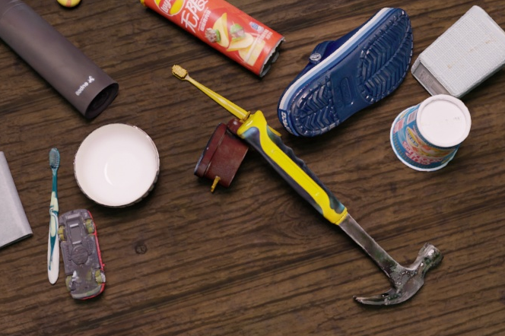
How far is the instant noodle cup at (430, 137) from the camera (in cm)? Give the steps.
Edge pixels: (389, 132), (469, 132)
Physical size parallel to the image plane ≈ 10.9 cm
Size in pixels = 469 − 389 = 80 px
Focal length ≈ 700 px
Depth = focal length × physical size / size in pixels = 700 × 10.9 / 80 = 95.4 cm
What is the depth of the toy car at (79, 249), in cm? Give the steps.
Edge pixels: (72, 210), (89, 299)
Physical size parallel to the image plane ≈ 12.4 cm
Size in pixels = √((89 − 72)² + (299 − 210)²) = 91 px
Depth = focal length × physical size / size in pixels = 700 × 12.4 / 91 = 95.4 cm
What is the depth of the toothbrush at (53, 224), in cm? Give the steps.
Edge pixels: (54, 148), (53, 284)
Physical size parallel to the image plane ≈ 19.2 cm
Size in pixels = √((54 − 53)² + (284 − 148)²) = 136 px
Depth = focal length × physical size / size in pixels = 700 × 19.2 / 136 = 98.8 cm
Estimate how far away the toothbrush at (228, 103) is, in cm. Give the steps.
Edge pixels: (173, 65), (279, 136)
Physical size parallel to the image plane ≈ 18.7 cm
Size in pixels = √((279 − 173)² + (136 − 65)²) = 128 px
Depth = focal length × physical size / size in pixels = 700 × 18.7 / 128 = 102.3 cm
